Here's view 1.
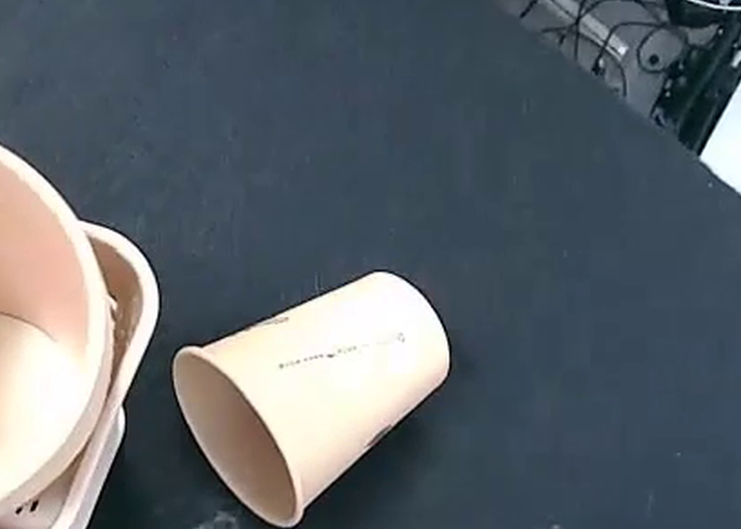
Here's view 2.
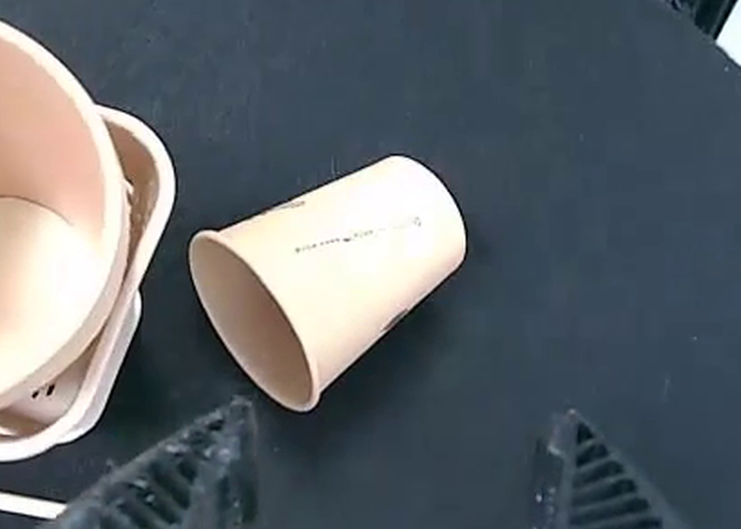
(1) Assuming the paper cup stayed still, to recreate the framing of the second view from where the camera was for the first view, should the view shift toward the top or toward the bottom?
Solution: toward the bottom
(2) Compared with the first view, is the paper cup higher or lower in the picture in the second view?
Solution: higher
